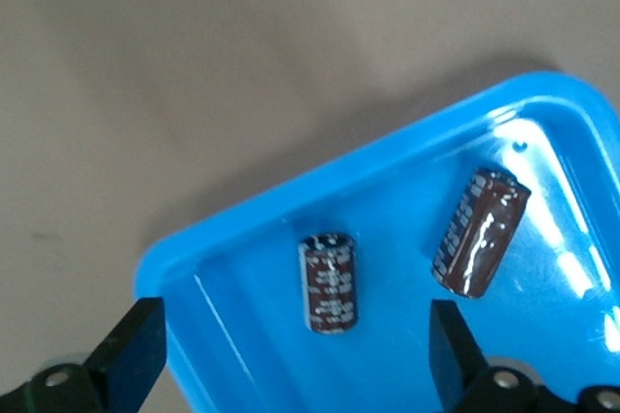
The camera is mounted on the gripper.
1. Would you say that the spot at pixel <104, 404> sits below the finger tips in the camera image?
yes
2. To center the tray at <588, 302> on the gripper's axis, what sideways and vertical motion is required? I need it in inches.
right 5.9 inches, then down 1.3 inches
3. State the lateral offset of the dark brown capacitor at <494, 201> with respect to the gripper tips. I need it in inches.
right 3.5 inches
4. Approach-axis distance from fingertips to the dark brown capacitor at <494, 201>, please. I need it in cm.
7.6 centimetres
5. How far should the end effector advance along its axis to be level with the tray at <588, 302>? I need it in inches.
3.9 inches
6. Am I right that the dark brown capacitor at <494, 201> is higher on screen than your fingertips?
yes
